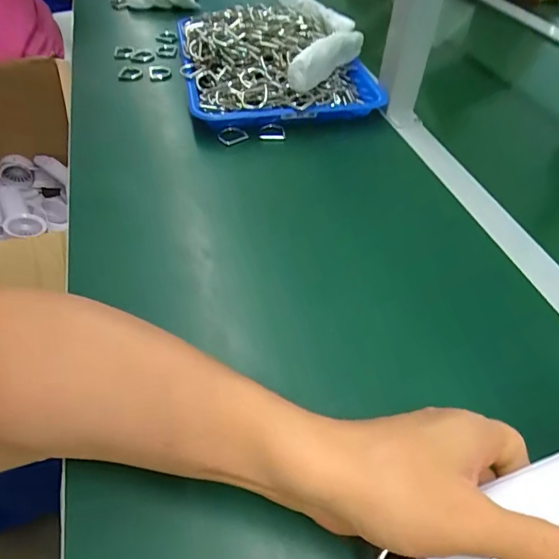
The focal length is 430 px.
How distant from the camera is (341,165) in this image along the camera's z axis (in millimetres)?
581

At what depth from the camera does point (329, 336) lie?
761 mm

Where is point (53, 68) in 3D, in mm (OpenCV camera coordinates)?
(-353, -329, 675)

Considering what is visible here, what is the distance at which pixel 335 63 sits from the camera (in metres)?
0.544

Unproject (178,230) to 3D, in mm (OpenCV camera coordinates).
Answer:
(-145, -71, 625)

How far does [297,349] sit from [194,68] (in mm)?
479

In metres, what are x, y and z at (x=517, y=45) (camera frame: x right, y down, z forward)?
(0.548, -0.537, 0.997)

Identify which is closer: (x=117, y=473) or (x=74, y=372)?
(x=74, y=372)

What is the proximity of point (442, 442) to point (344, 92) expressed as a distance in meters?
0.475

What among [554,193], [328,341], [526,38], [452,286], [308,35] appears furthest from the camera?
[526,38]

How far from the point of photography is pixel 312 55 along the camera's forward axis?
0.499 metres

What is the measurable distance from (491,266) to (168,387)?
546 mm

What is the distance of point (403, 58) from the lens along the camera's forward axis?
0.511m

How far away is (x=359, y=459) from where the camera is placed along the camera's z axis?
0.664 feet

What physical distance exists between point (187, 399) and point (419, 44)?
18.67 inches

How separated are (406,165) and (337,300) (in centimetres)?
26.3

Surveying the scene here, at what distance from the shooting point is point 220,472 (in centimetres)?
22.7

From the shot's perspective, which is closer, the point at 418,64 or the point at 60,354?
the point at 60,354

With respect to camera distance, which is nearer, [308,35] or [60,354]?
[60,354]

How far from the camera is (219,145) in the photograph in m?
0.534

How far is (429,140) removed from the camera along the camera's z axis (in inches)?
22.70

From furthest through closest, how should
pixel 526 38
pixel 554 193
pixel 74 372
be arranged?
pixel 526 38 → pixel 554 193 → pixel 74 372

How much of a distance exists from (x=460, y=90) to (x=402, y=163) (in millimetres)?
688
